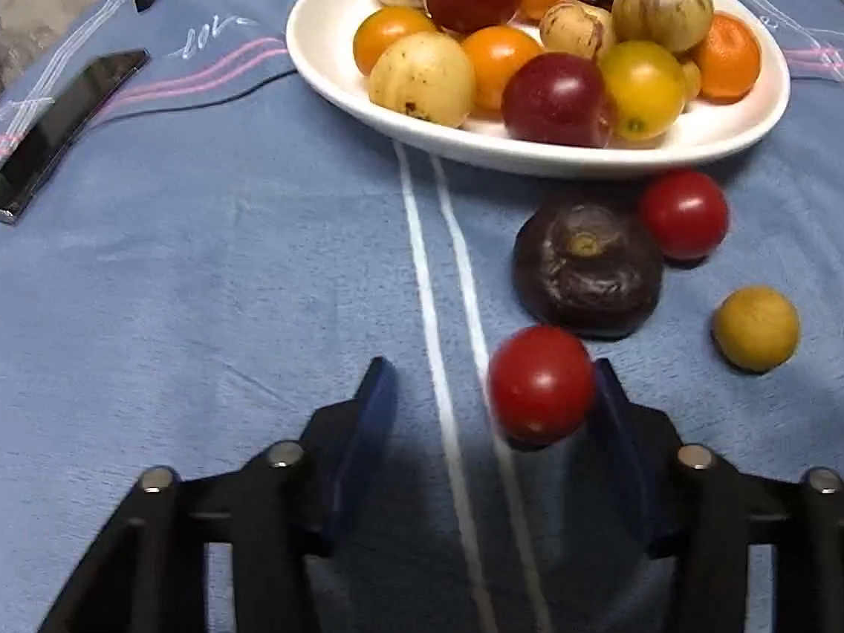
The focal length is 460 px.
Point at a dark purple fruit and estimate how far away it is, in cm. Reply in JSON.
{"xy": [586, 271], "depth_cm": 12.3}
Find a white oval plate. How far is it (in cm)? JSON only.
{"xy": [750, 137], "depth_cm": 14.3}
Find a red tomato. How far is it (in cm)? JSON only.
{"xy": [683, 215], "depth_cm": 13.5}
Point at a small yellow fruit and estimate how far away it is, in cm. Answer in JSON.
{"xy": [757, 328], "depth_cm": 11.4}
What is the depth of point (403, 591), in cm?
8.9
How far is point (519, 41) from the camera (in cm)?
16.3
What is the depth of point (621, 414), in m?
0.091
